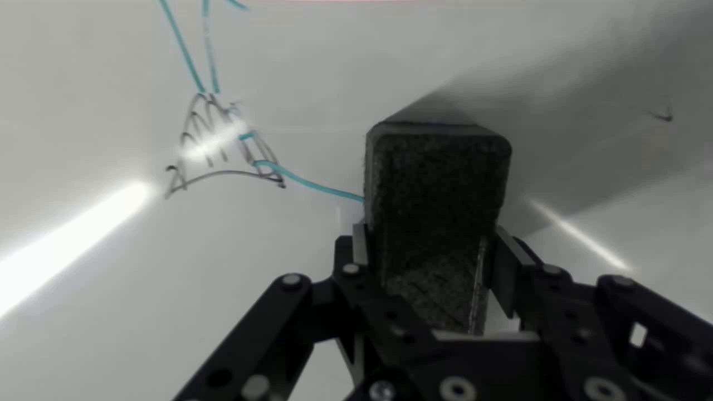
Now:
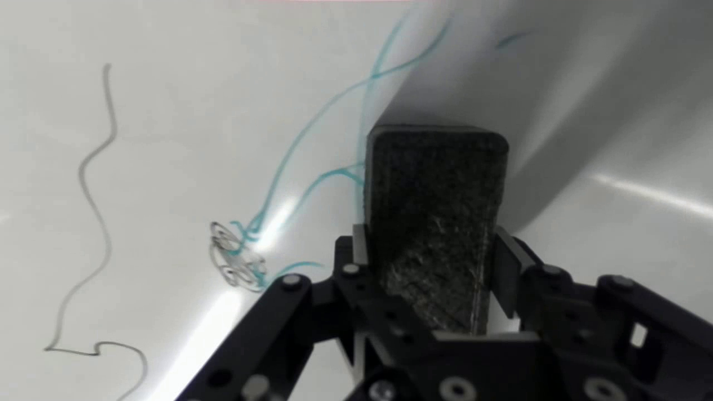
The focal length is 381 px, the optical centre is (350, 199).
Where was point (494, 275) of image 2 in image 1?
on the gripper
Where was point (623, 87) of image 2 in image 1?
out of view
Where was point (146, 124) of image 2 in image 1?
out of view
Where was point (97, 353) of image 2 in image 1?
out of view
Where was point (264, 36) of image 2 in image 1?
out of view
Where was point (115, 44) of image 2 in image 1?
out of view
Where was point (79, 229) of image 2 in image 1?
out of view
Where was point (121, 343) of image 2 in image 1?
out of view
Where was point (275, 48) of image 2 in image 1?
out of view
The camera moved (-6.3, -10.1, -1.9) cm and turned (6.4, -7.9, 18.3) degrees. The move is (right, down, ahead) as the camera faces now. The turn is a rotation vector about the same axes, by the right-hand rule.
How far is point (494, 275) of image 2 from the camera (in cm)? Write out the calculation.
Same point in image 1: it moves with the camera, so can't triangulate
Depth by eye ≈ 14.7 cm
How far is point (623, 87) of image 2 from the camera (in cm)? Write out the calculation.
Same point in image 1: out of view, so can't triangulate
Depth by eye ≈ 14.4 cm
